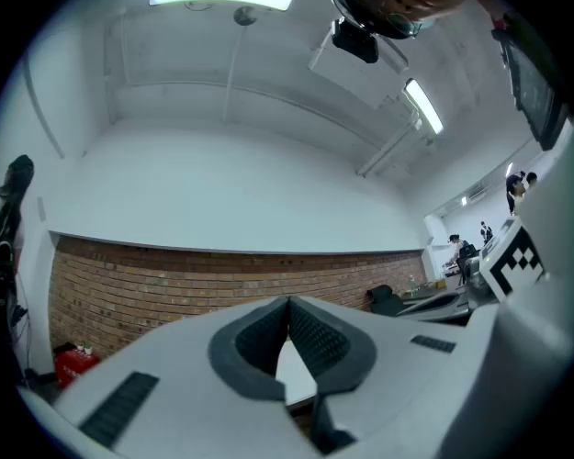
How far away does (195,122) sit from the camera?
1.23m

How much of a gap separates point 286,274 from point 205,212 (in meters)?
0.77

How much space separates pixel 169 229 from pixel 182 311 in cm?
55.1

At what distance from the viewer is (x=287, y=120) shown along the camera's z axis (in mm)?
1545

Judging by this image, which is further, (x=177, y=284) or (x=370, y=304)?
(x=370, y=304)

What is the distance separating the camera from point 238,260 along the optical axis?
3.243ft

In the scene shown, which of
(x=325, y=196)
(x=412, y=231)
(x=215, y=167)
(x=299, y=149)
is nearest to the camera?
(x=215, y=167)

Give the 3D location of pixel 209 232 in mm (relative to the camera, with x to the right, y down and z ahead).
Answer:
(-515, 21, 855)

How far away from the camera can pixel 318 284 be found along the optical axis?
114.9 cm

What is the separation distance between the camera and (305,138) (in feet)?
5.88

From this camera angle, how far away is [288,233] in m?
1.09

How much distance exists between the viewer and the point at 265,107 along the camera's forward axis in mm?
1363

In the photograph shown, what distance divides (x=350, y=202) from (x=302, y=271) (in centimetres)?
106.6

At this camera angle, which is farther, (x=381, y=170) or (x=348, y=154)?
(x=381, y=170)

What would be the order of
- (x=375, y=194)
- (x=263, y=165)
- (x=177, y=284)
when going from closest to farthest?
1. (x=177, y=284)
2. (x=263, y=165)
3. (x=375, y=194)

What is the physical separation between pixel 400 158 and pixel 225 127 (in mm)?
3114

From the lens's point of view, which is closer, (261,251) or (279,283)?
(261,251)

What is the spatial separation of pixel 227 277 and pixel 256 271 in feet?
0.72

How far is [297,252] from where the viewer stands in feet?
3.49

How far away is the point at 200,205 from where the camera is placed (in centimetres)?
90.4

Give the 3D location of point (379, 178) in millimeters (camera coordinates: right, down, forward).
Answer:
(1921, -1060, 2479)

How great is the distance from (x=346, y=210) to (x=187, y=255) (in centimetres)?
159.6

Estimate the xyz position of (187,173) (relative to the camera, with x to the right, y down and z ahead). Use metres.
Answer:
(-0.820, -0.471, 0.959)
